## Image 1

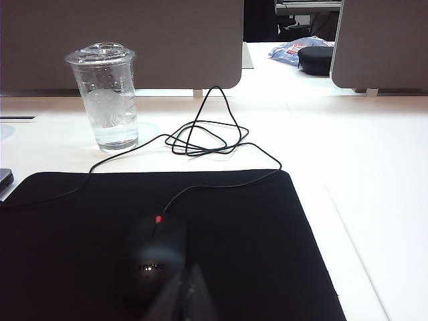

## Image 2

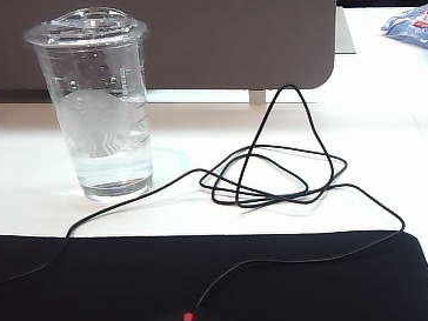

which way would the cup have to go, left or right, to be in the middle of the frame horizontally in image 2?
Right

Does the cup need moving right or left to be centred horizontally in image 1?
Right

